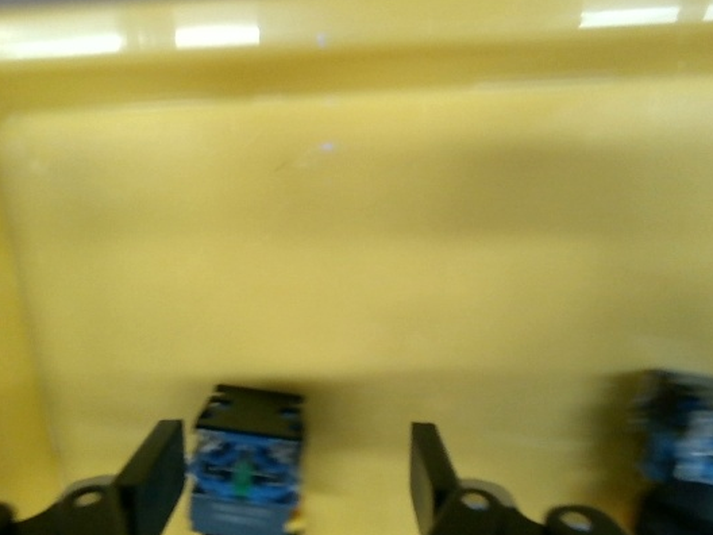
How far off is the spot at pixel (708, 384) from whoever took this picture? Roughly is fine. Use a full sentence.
The spot at pixel (708, 384) lies at roughly 18 cm from the camera.
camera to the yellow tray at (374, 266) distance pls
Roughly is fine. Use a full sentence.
Measured from the camera, the yellow tray at (374, 266) is 18 cm away.
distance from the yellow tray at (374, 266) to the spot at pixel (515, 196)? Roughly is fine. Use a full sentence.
The yellow tray at (374, 266) and the spot at pixel (515, 196) are 5 cm apart.
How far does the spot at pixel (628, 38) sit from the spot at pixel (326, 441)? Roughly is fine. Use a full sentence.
From the spot at pixel (326, 441) to the spot at pixel (628, 38) it is 16 cm.
